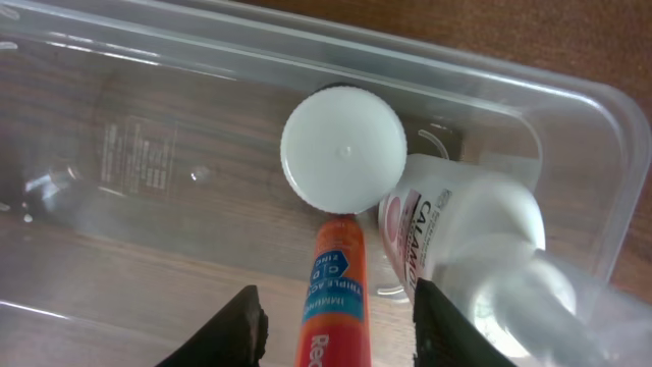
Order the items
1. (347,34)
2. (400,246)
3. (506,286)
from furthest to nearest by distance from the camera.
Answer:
(347,34) > (400,246) > (506,286)

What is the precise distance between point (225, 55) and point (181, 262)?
0.129 m

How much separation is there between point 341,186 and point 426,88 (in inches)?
5.21

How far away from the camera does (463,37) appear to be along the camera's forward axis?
0.180 metres

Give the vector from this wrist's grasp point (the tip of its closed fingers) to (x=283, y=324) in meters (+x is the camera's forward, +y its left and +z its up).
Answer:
(0.116, 0.025, -0.056)

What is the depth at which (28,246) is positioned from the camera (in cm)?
21.1

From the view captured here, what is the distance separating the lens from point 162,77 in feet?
0.625

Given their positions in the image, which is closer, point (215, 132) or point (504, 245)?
point (504, 245)

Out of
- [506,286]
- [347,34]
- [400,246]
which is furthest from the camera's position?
[347,34]

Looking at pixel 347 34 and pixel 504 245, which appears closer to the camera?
pixel 504 245

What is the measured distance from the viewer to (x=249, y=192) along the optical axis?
19.9cm

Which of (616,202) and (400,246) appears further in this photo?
(616,202)

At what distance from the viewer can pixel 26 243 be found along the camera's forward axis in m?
0.210

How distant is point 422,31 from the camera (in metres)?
0.181

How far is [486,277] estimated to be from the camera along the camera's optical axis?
80 millimetres

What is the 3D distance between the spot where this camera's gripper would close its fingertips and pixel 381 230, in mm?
94

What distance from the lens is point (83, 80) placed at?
0.193 m

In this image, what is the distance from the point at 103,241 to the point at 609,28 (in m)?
0.318

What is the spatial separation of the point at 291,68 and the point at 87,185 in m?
0.145

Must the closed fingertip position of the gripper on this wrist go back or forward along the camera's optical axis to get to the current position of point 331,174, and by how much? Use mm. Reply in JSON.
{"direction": "back", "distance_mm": 18}

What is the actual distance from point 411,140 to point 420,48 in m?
0.051

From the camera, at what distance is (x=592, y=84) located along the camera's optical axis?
181 mm

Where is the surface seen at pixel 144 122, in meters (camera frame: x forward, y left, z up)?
(0.195, 0.106, 0.035)

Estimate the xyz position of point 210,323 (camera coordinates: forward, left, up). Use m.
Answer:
(0.070, 0.024, -0.030)

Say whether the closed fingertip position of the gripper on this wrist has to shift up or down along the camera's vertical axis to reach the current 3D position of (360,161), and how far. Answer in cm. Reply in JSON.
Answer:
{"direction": "up", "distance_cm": 4.0}

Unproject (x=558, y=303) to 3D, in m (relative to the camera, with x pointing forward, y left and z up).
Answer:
(0.065, -0.047, -0.024)

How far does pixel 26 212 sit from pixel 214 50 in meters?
0.158
